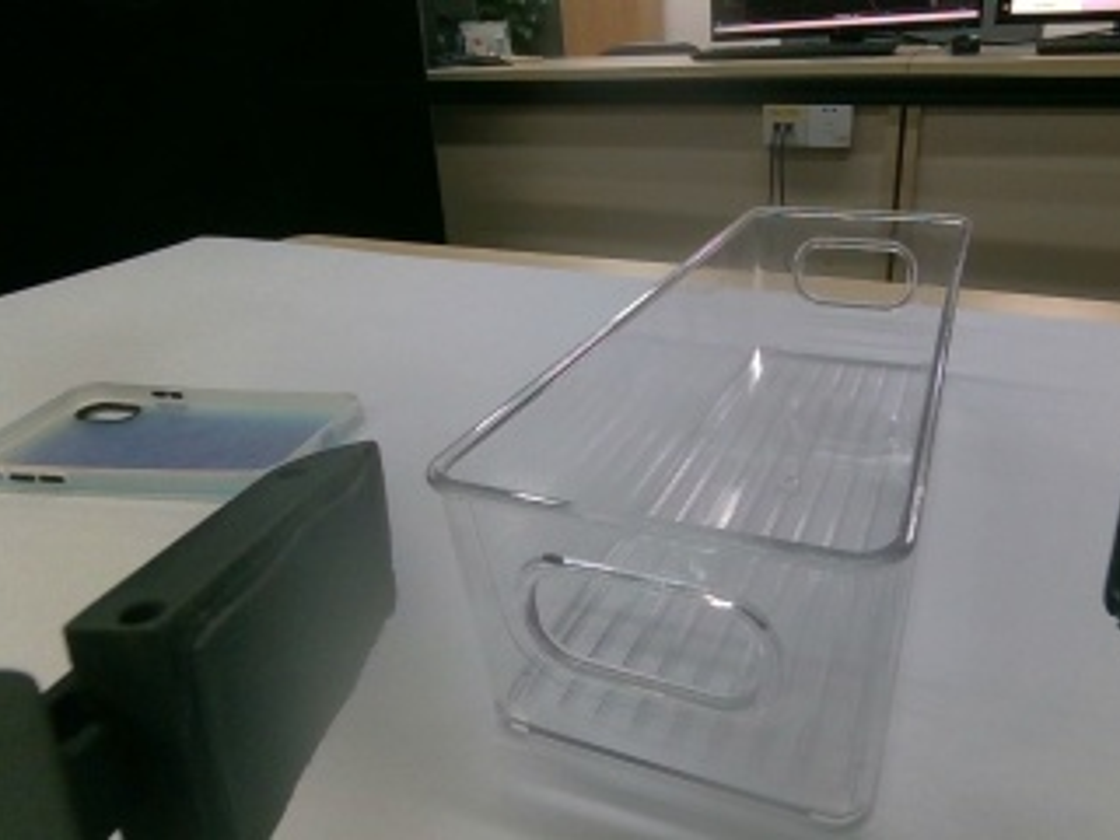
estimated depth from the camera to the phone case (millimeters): 337
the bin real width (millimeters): 99
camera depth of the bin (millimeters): 286
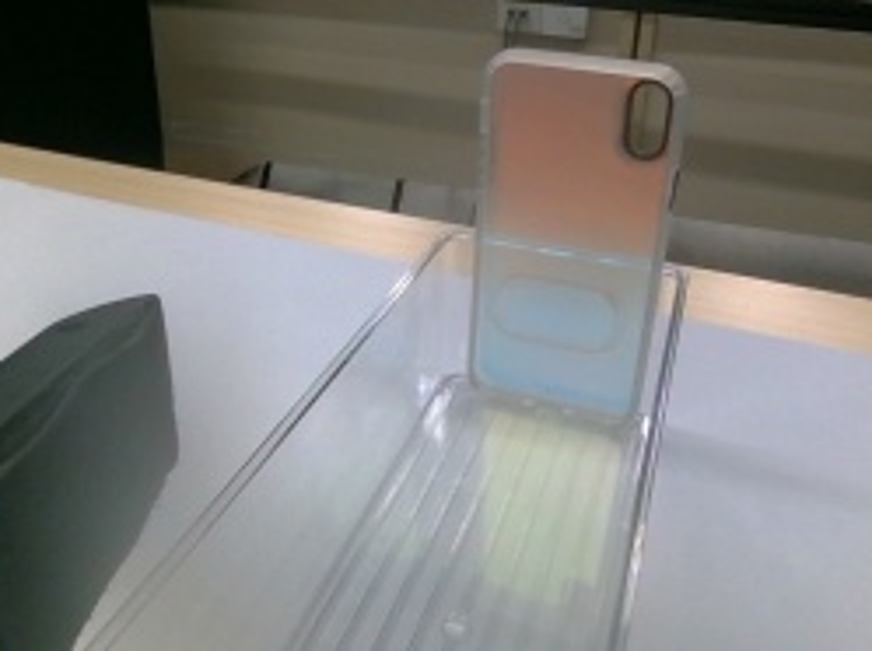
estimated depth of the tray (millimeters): 267
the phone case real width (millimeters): 73
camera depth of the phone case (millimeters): 299
